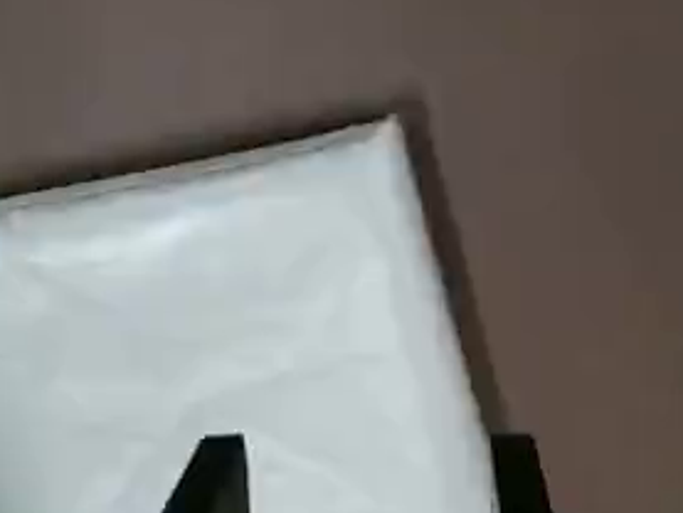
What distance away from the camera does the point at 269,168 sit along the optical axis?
1.239ft

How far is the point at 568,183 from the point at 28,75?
0.224m

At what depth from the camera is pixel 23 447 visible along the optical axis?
47.6 cm

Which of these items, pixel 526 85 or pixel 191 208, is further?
pixel 191 208

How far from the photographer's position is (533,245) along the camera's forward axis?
38.1 centimetres

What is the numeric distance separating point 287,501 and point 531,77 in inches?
9.04

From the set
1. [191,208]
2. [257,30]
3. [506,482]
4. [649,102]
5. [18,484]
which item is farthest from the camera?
[18,484]

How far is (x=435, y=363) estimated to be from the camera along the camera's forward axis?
1.324ft

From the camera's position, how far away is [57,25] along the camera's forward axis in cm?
38.4

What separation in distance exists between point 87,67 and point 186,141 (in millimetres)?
49

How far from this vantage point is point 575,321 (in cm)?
39.2

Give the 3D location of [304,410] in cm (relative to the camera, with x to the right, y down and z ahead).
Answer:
(-1.5, 6.6, 43.2)

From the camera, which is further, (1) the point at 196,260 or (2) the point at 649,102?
(1) the point at 196,260

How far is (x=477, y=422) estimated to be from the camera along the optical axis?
1.372 ft

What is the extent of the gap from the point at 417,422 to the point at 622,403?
0.287 ft

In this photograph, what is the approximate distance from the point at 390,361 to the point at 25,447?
7.34 inches

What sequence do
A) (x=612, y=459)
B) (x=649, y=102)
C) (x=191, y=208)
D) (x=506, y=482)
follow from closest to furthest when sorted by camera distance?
(x=506, y=482) → (x=649, y=102) → (x=191, y=208) → (x=612, y=459)

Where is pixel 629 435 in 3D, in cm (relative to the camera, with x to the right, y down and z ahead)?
(12.4, 7.6, 41.1)

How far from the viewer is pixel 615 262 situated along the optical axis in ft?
1.232

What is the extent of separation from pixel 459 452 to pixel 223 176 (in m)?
0.157

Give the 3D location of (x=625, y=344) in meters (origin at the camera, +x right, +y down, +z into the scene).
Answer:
(0.117, 0.036, 0.391)

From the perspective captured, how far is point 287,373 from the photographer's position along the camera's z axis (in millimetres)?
424

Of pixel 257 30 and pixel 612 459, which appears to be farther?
pixel 612 459
